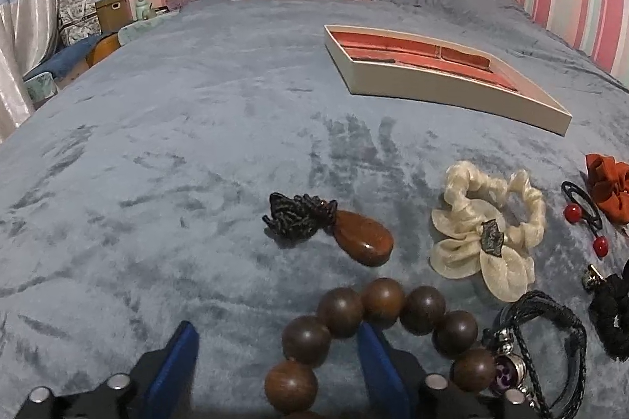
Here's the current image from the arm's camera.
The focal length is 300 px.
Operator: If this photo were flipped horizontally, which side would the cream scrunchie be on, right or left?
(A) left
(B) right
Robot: A
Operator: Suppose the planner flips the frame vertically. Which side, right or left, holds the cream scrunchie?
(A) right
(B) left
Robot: A
